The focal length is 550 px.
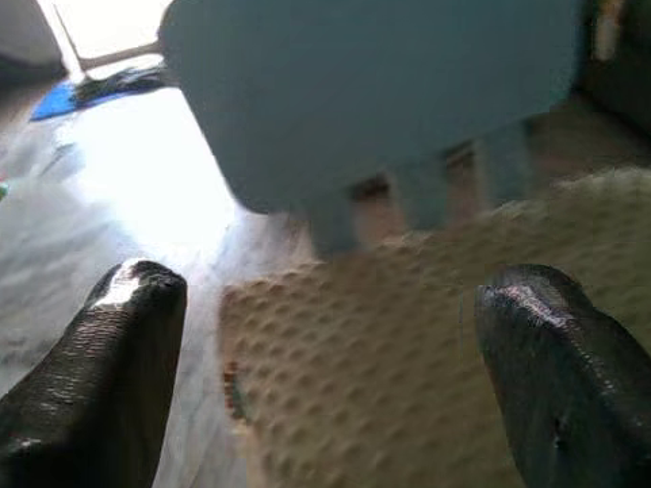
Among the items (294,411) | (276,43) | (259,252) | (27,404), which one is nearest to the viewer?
(27,404)

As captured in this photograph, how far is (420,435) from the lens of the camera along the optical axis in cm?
30.2

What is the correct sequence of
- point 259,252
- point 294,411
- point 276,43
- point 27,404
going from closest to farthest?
point 27,404
point 294,411
point 276,43
point 259,252

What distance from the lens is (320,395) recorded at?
0.339m

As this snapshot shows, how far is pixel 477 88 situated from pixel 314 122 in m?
0.148

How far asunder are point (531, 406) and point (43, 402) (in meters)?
0.068

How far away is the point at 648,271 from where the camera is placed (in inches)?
15.35

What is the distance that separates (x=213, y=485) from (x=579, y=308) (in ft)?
2.620

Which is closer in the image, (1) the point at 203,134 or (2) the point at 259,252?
(1) the point at 203,134

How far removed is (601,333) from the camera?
0.075 metres

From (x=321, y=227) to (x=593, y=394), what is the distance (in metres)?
0.407

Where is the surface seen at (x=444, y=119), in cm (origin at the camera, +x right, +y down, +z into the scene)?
(10.1, -10.5, 47.9)

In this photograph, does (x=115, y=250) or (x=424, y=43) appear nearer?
(x=424, y=43)

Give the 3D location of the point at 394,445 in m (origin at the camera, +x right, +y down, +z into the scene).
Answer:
(0.038, 0.110, 0.299)

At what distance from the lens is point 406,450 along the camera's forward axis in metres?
0.295

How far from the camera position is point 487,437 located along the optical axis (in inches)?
11.75

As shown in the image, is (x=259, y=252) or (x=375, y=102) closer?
(x=375, y=102)

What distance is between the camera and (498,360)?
9.8 cm

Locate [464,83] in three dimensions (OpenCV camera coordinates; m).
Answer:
(0.116, -0.134, 0.473)

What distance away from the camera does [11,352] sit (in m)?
1.047

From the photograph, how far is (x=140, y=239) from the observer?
1.285 meters

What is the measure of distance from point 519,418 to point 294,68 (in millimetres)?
367

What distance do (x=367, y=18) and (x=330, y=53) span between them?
3.8 cm
